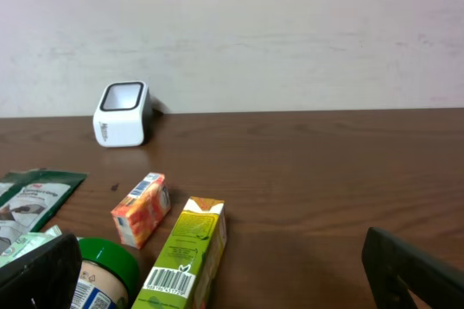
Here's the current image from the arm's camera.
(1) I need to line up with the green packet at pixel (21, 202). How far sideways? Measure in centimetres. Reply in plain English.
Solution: Measured sideways from the fingers, the position of the green packet at pixel (21, 202) is 25.8 centimetres left.
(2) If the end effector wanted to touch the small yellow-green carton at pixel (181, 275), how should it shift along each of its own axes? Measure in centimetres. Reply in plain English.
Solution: The hand-frame displacement from the fingertips to the small yellow-green carton at pixel (181, 275) is 2.7 centimetres left, 10.0 centimetres down and 8.1 centimetres forward.
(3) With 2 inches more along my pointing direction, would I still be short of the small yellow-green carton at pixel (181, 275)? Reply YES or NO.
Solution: YES
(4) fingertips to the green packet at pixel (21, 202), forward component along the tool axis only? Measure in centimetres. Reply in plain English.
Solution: Looking down the gripper's axis, the fingertips are behind the green packet at pixel (21, 202) by 23.1 centimetres.
